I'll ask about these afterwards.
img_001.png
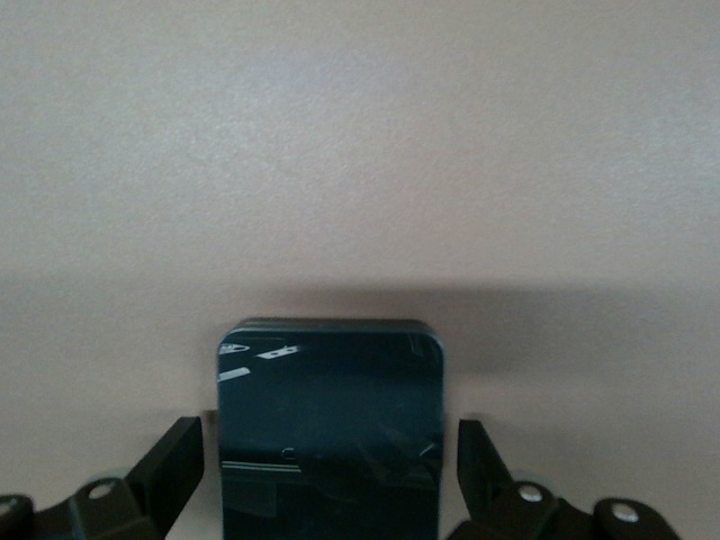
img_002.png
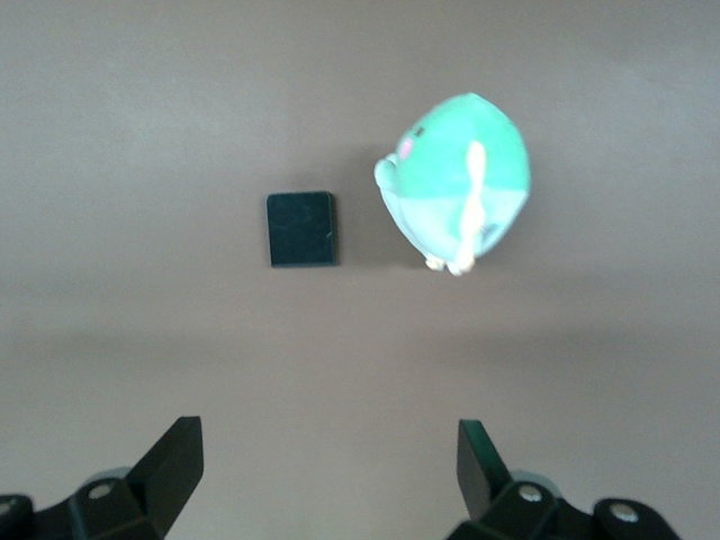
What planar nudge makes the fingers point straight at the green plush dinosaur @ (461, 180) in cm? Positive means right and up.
+8.3, +10.7
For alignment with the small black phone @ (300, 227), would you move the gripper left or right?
left
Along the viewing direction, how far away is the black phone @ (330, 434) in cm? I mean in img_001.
14.0
